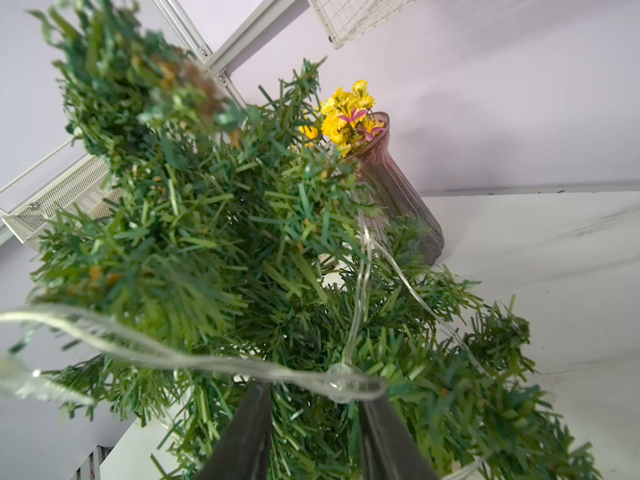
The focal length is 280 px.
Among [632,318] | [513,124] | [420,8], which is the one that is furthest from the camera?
[513,124]

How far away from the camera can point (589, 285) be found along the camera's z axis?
1.025 ft

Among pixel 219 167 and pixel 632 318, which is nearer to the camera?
pixel 219 167

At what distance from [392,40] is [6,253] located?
0.717m

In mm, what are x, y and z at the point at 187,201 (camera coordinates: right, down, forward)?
(-49, -13, 103)

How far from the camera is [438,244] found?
433mm

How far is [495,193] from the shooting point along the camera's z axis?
0.479 m

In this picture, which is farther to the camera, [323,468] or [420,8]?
[420,8]

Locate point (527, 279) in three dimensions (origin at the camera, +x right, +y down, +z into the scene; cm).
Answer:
(25.0, 4.4, 35.1)

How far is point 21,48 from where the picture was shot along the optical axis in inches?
18.12

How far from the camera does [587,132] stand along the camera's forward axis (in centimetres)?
36.3

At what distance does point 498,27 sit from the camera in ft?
1.106

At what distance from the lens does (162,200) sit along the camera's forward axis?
97 mm

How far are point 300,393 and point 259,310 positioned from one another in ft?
0.166

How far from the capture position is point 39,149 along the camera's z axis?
1.595 feet

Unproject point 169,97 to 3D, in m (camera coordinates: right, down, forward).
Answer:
(-0.034, -0.030, 0.062)

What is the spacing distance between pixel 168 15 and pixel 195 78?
2.434 ft

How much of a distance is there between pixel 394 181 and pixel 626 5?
260 mm

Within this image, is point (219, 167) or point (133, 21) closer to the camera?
point (133, 21)

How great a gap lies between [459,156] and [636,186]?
21.2 cm

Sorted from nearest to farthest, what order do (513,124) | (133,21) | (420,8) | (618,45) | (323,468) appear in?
(133,21) → (323,468) → (618,45) → (420,8) → (513,124)

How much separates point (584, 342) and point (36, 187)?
81.1cm

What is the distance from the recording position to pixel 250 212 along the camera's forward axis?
0.414ft
